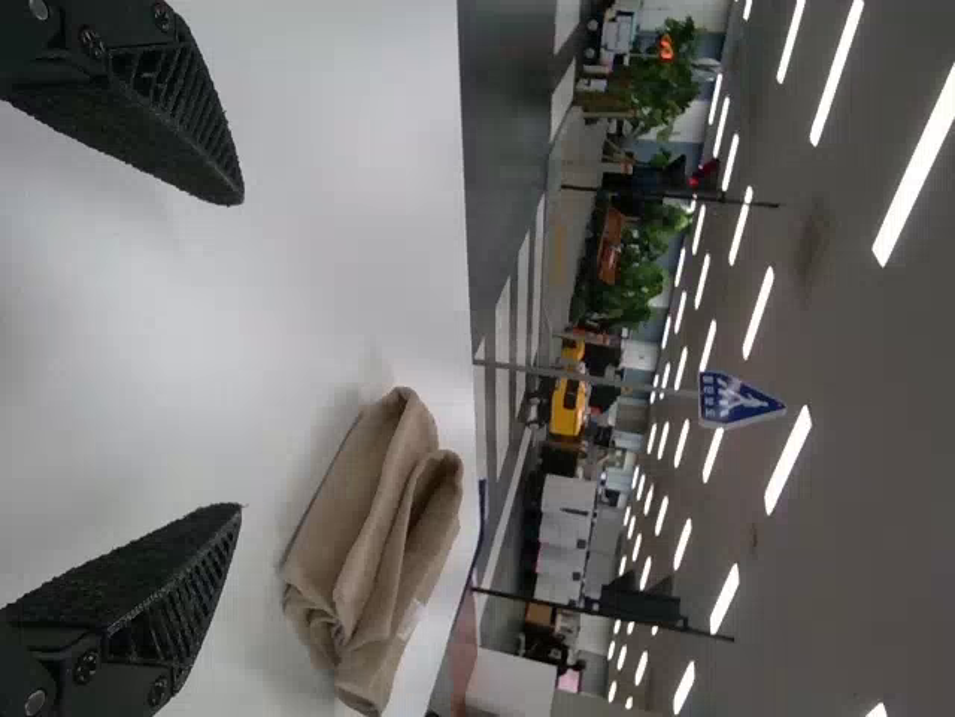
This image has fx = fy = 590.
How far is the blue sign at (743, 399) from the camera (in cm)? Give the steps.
Real size ~ 45.0 cm
Edge pixels: (699, 399), (778, 399)
Apparent size = 778 - 699 = 79 px
Distance from the camera = focal length * real size / apparent size = 590 * 45.0 / 79 = 336.1 cm
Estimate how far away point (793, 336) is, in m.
5.644
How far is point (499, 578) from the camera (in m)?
7.268
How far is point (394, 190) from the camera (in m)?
0.449
